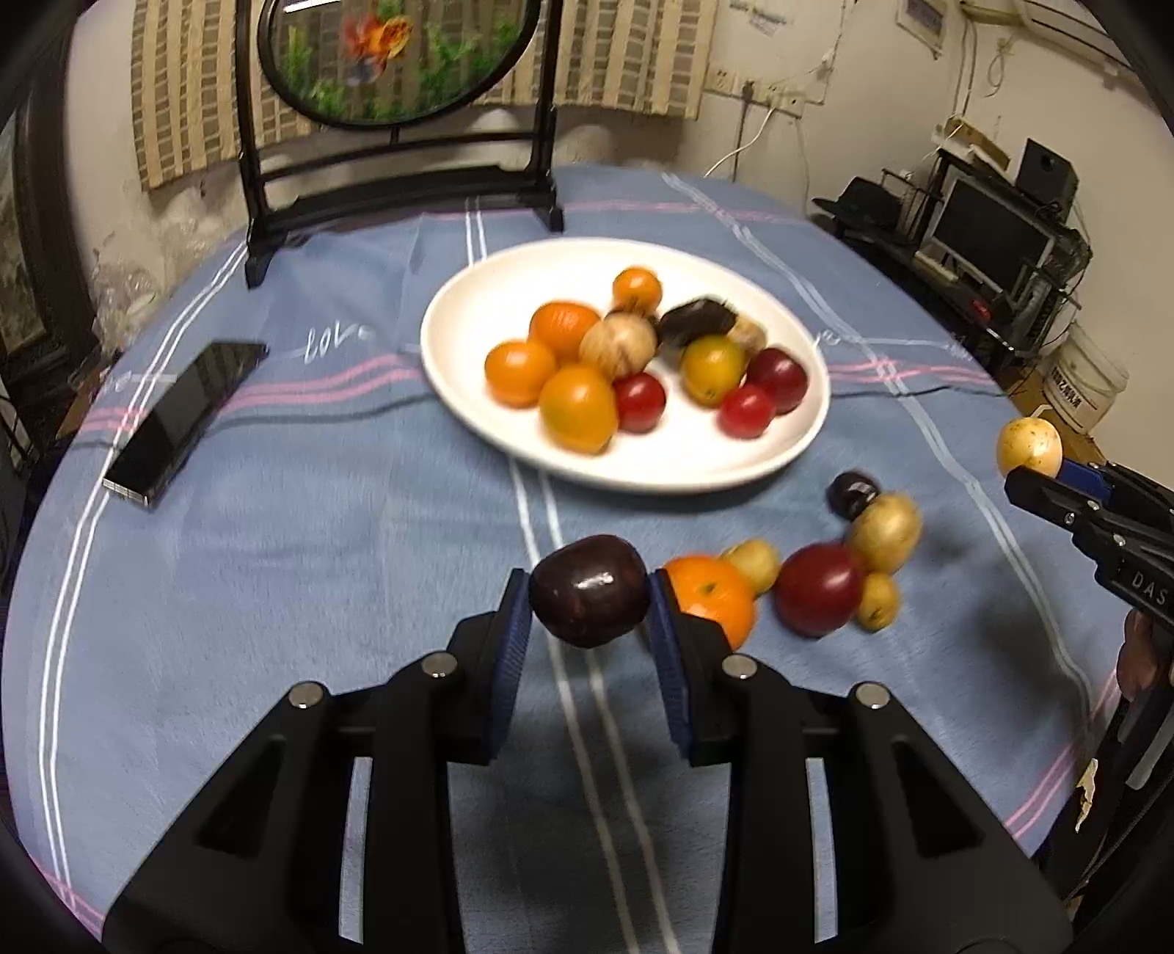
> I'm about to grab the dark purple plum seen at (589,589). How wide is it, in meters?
0.031 meters.
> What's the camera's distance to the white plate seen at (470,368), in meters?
0.258 meters.
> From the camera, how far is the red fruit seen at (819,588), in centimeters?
16.1 centimeters.
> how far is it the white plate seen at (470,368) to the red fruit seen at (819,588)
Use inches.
8.6 inches.
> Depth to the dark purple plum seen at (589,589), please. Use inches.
4.2 inches.
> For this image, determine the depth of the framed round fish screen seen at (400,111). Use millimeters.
340 millimeters.
